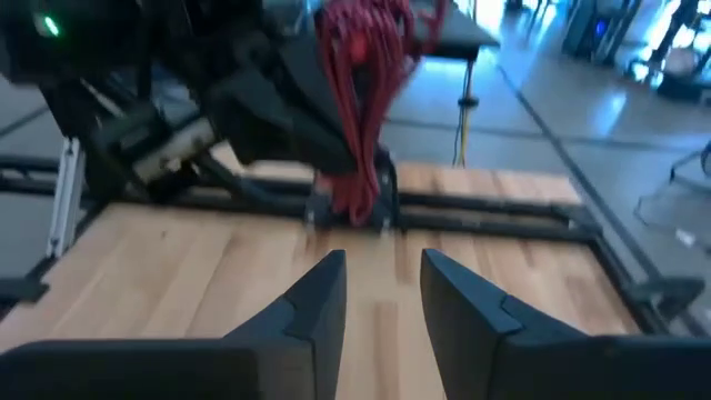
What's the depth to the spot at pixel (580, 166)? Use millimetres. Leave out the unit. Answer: 2387
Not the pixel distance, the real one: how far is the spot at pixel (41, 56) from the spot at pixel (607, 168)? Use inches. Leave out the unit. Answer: 113.4
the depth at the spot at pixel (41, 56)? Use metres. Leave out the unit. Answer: 0.187
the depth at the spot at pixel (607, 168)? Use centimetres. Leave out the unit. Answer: 238.1
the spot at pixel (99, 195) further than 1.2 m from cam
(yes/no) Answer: no
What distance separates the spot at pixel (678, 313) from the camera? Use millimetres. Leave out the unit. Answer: 460
